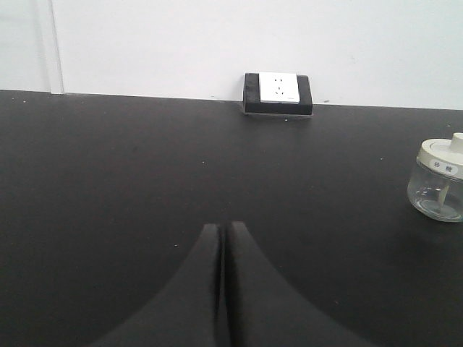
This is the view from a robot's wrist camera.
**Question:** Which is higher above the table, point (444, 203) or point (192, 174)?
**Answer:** point (444, 203)

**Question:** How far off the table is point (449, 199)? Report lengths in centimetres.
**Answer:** approx. 3.5 cm

